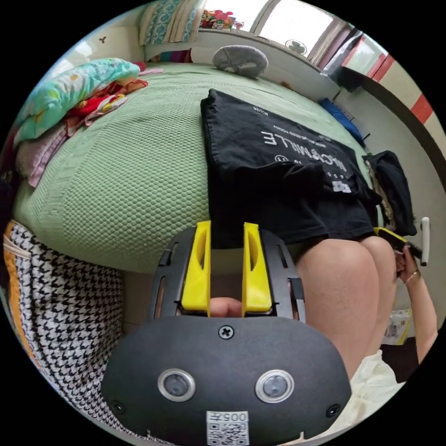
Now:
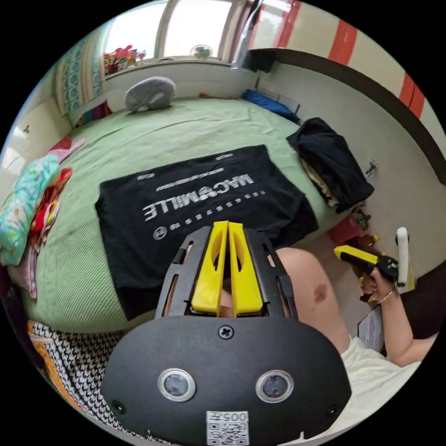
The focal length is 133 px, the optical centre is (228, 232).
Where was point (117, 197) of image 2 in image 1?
[227, 108]
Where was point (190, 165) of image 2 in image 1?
[299, 128]
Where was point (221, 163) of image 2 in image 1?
[323, 142]
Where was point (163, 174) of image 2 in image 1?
[277, 120]
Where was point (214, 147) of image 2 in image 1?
[313, 127]
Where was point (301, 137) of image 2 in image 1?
[381, 161]
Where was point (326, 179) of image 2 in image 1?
[394, 203]
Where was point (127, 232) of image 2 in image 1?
[239, 140]
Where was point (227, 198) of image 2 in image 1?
[333, 171]
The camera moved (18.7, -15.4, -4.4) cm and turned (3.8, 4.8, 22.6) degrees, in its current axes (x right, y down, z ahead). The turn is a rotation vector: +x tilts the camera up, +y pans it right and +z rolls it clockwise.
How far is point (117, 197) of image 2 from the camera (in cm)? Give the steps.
In image 1: (227, 108)
Lens distortion: too large to triangulate
Estimated depth ≈ 30.0 cm
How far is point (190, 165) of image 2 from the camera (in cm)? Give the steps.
In image 1: (299, 128)
Lens distortion: too large to triangulate
Estimated depth ≈ 40.1 cm
